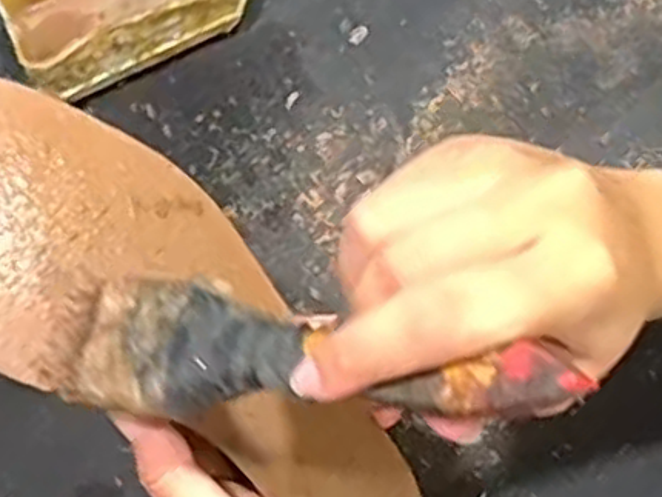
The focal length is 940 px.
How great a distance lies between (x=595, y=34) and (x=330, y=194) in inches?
7.44

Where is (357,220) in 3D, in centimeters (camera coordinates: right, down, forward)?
(0.7, -0.7, 23.8)

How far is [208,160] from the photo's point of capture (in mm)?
534

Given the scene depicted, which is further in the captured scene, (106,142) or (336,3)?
(336,3)

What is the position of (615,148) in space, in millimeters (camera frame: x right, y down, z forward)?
(150, -53, 495)

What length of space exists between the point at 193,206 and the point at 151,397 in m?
0.087

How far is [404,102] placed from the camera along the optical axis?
0.544 meters

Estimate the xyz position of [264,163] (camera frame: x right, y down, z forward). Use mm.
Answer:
(-38, -48, 534)

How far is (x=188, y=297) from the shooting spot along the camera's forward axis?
264 mm

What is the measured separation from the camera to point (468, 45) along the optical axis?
555 millimetres

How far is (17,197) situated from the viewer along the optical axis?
0.295 meters

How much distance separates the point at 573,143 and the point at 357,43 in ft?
0.448

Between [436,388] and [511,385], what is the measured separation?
1.8 centimetres

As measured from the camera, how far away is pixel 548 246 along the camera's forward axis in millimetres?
222

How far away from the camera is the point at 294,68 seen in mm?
540

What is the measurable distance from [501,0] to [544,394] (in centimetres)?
40.0

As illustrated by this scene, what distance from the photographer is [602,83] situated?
52.5 centimetres

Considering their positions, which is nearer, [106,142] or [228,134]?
[106,142]

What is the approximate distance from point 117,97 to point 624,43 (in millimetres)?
295

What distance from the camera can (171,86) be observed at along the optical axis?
21.04 inches
